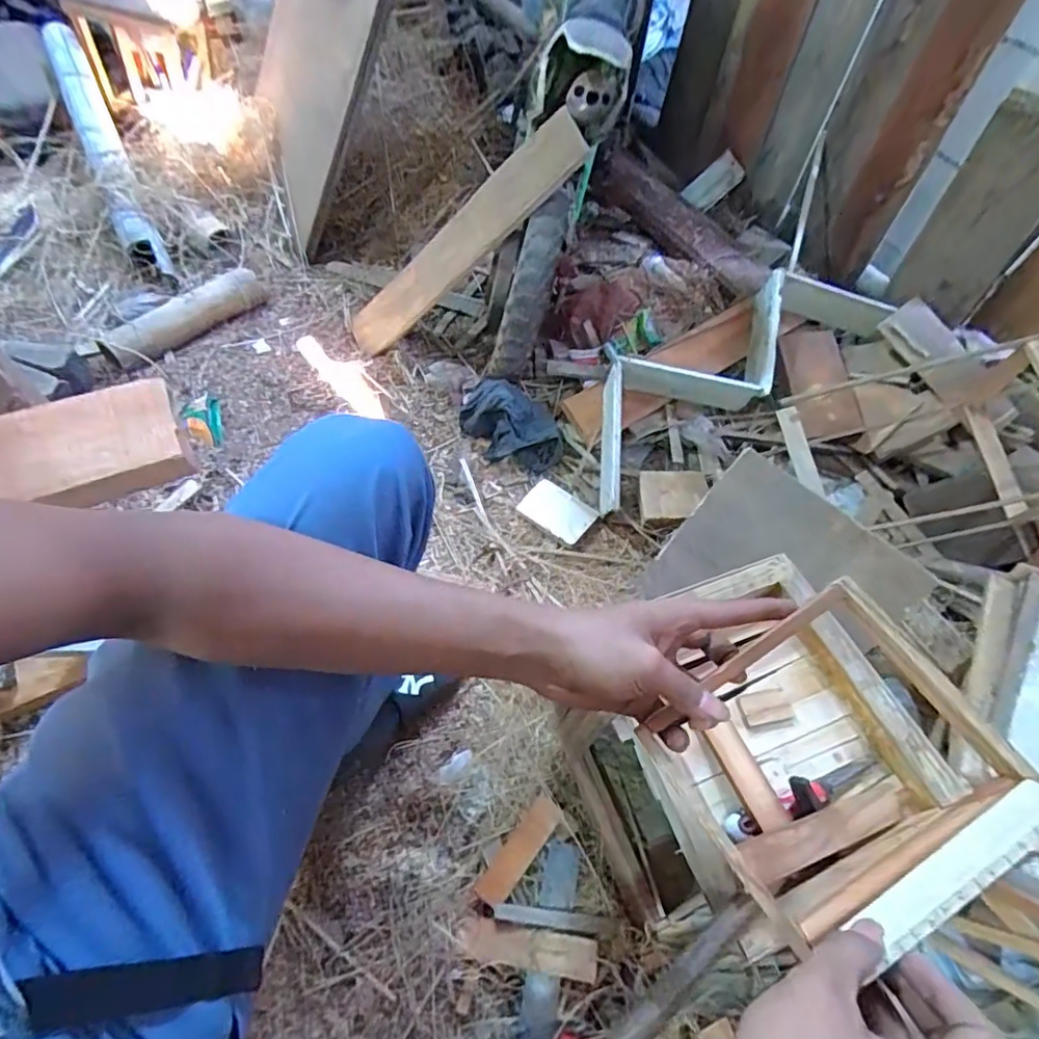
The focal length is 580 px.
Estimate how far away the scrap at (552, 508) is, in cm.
101.2
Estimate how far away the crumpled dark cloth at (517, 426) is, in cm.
106.0
